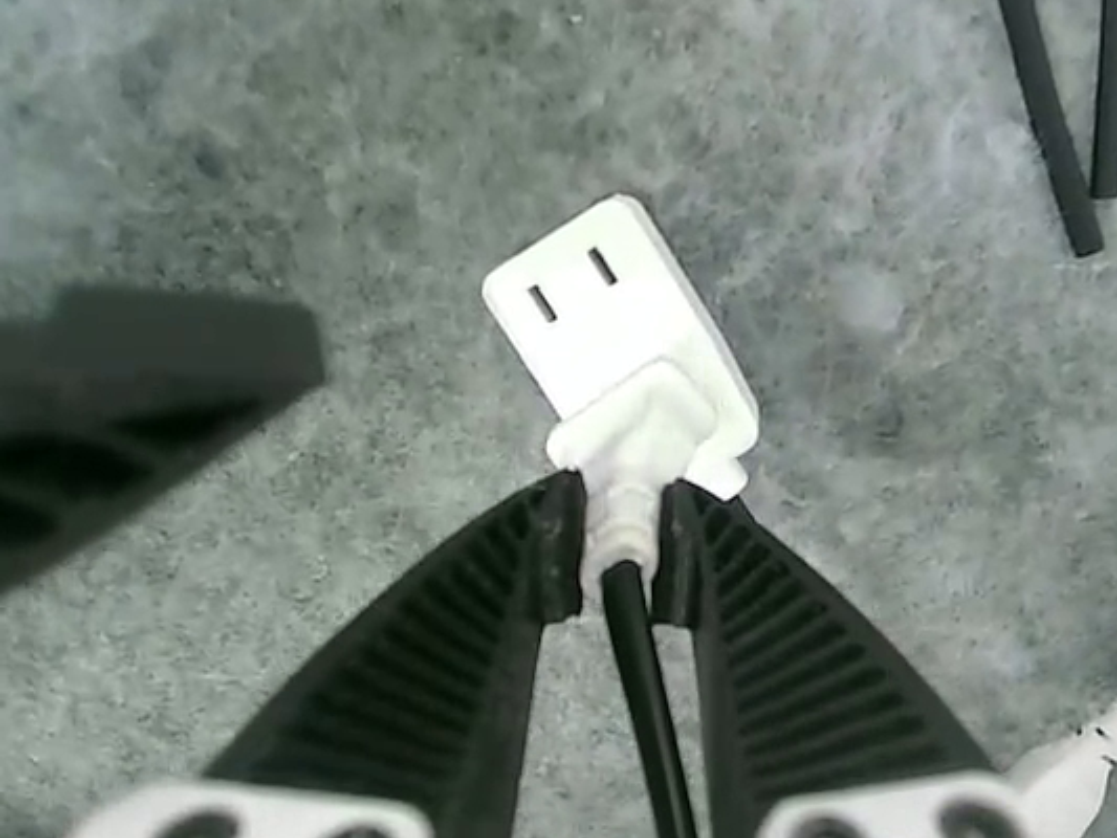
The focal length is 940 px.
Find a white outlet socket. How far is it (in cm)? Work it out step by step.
Location: (592, 317)
Edge pixels: (559, 416), (713, 318)
Span in pixels = sqrt((713 - 559)^2 + (416 - 318)^2) = 183 px
True span: about 3.2 cm
Distance from the camera = focal length * true span / span in pixels = 940 * 3.2 / 183 = 16.4 cm
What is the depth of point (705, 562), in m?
0.117
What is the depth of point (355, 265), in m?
0.174
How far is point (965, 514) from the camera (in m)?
0.196
